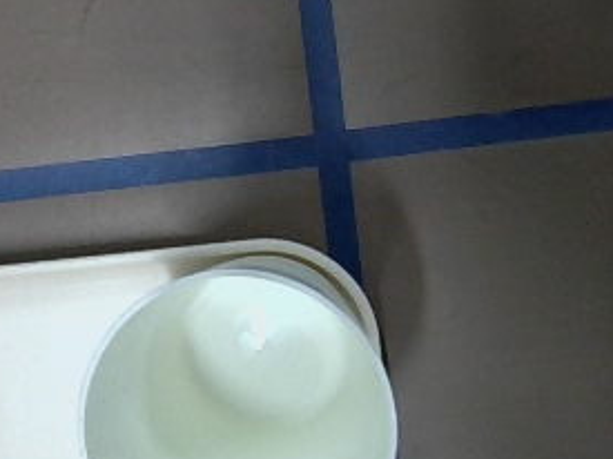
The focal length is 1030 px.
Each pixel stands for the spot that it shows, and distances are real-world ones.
The direct distance between pixel <549, 431> and pixel <18, 353> works out to 171 millimetres.
The camera sees pixel <18, 353> at a depth of 333 millimetres.
Taking depth into account, pixel <453, 34> and pixel <355, 121> are 40 millimetres apart.
The segment joining pixel <134, 1> and pixel <161, 194> has a length of 60 millimetres.
The range from the camera to pixel <355, 121> is 319 millimetres.
